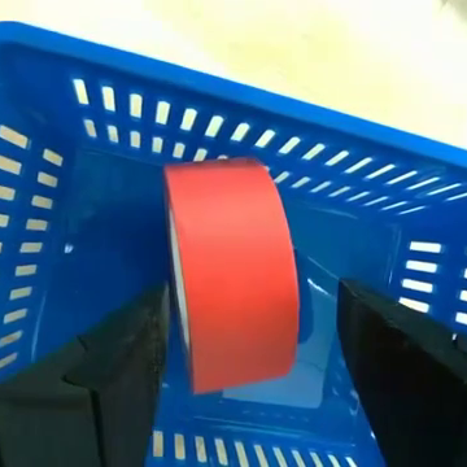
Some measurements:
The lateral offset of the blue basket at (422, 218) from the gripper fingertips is 6.2 cm to the right.
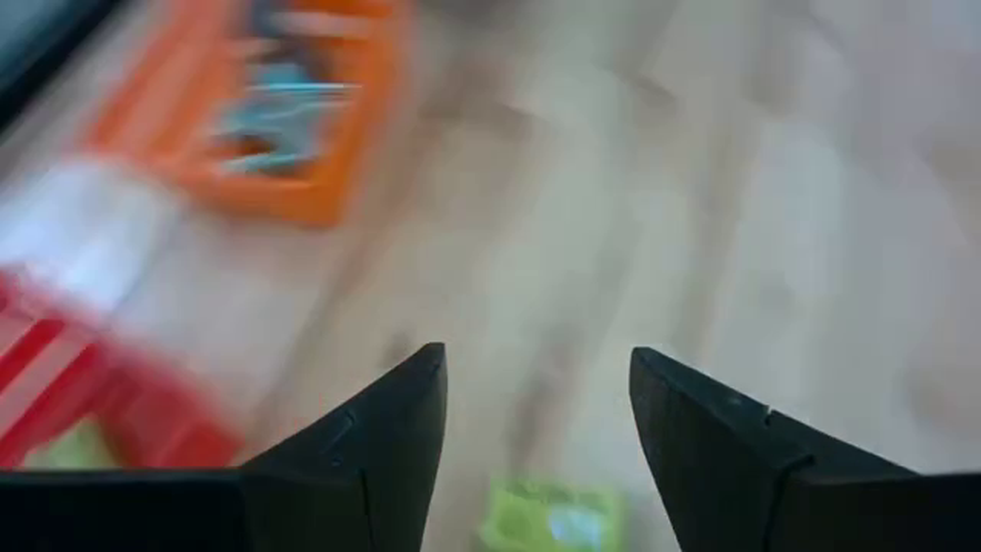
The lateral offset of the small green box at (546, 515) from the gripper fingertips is 1.2 cm to the right.
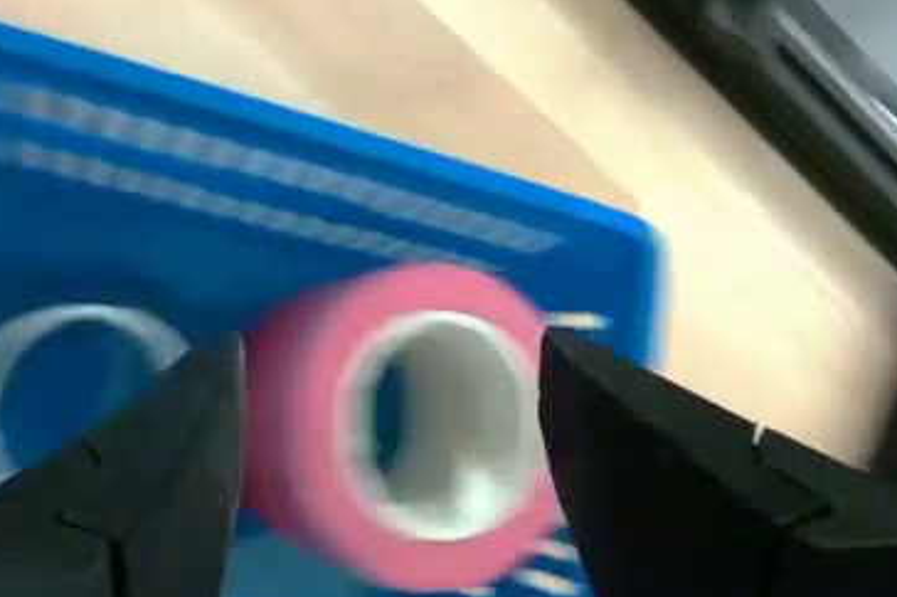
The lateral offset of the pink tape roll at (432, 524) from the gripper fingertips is 0.8 cm to the right.
